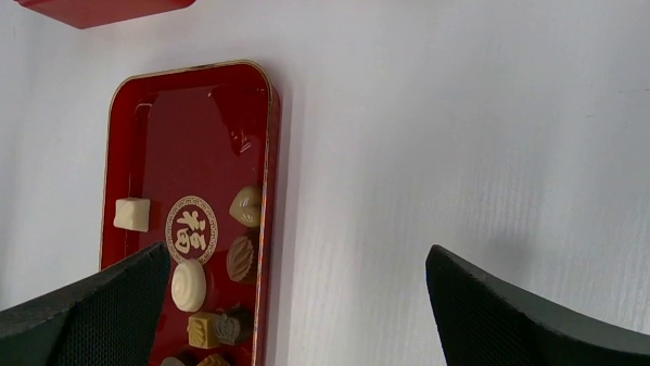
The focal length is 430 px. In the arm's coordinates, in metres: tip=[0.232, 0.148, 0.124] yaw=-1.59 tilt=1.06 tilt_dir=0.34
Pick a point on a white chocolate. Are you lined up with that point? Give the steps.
White chocolate: pixel (132, 210)
Where the gripper would land if lowered vertically: (402, 249)
Error right in the image ≈ -0.214 m
Error up in the image ≈ 0.027 m
Image right, in the arm's axes = (cos(yaw), sin(yaw)) = (cos(-1.59), sin(-1.59)) = (-0.019, -1.000)
Image up, in the arm's axes = (-sin(yaw), cos(yaw)) = (1.000, -0.019)
Move = error right * image right + error up * image up = -0.214 * (-0.019, -1.000) + 0.027 * (1.000, -0.019) = (0.031, 0.213) m
New position = tip + move = (0.232, 0.148) + (0.031, 0.213) = (0.263, 0.361) m
Distance to move = sqrt(0.031^2 + 0.213^2) = 0.215 m
Lined up (within 0.02 m)? 0.215 >= 0.02, so no
